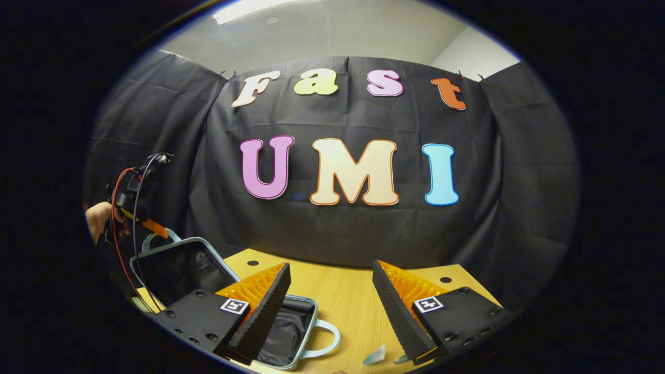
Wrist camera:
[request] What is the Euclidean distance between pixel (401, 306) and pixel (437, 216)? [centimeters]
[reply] 68.6 centimeters
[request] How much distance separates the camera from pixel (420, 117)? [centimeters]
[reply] 64.8 centimeters
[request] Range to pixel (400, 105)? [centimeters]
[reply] 66.7 centimeters
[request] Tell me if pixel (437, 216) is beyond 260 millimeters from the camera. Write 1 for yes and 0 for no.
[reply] 1
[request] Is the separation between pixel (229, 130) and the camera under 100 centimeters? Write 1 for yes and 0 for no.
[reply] 1
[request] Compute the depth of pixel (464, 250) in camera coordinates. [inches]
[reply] 24.3 inches
